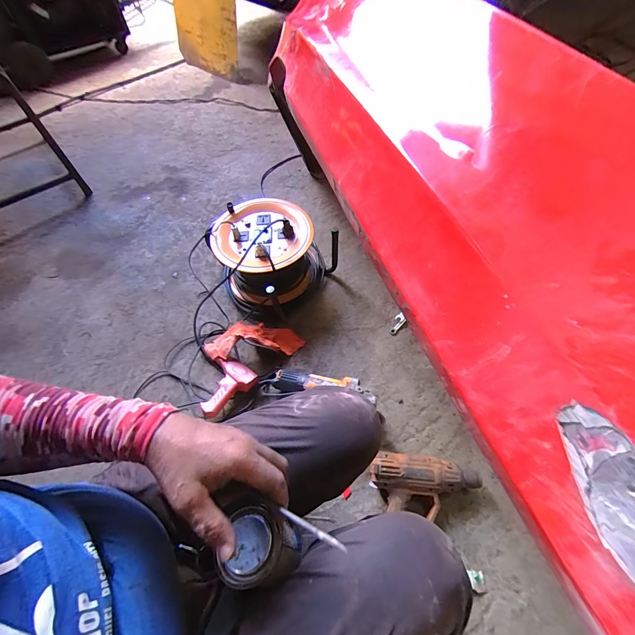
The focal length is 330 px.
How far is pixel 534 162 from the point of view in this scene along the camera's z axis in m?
0.329

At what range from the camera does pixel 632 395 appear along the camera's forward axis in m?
0.244

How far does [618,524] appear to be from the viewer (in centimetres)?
25.3

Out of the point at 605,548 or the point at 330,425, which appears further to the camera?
the point at 330,425

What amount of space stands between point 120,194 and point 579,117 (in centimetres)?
169.0

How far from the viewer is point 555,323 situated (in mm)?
279

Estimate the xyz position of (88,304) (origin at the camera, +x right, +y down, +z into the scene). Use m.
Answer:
(-0.761, -0.044, 1.089)

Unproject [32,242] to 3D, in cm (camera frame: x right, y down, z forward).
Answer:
(-113.8, -30.2, 131.3)

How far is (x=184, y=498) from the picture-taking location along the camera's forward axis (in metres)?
0.278

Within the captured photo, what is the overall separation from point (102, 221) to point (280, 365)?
39.08 inches

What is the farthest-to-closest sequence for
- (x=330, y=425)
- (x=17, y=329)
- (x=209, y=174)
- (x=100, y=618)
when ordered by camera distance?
(x=209, y=174) > (x=17, y=329) > (x=330, y=425) > (x=100, y=618)

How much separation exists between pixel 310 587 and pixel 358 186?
49.3 centimetres

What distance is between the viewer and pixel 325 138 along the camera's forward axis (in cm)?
58.1

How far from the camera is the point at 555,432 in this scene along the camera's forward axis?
0.915 ft

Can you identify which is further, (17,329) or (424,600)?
(17,329)

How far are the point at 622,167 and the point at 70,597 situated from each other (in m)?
0.559

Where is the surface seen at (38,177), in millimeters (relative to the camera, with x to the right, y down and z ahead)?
(-1288, -645, 1516)

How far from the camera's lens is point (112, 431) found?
291 mm

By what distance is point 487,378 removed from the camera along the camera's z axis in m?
0.326

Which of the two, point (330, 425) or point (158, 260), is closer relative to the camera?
point (330, 425)

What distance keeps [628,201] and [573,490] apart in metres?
0.245

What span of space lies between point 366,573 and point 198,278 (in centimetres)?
99.8

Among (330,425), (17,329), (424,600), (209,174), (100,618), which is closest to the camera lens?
(100,618)
